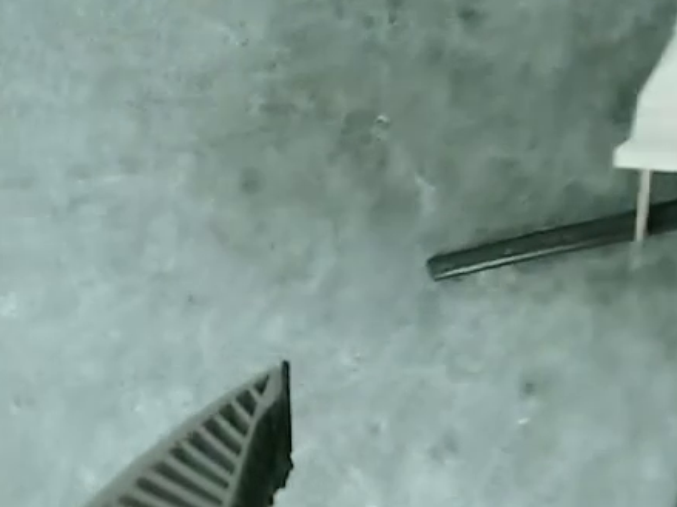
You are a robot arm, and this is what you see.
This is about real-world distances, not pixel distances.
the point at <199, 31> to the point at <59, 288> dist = 9.9 cm
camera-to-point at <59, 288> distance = 22.5 cm
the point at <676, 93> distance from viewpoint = 11.5 cm
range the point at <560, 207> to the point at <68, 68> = 14.2 cm
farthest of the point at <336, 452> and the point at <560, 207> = the point at <336, 452>
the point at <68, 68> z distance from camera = 20.1 cm
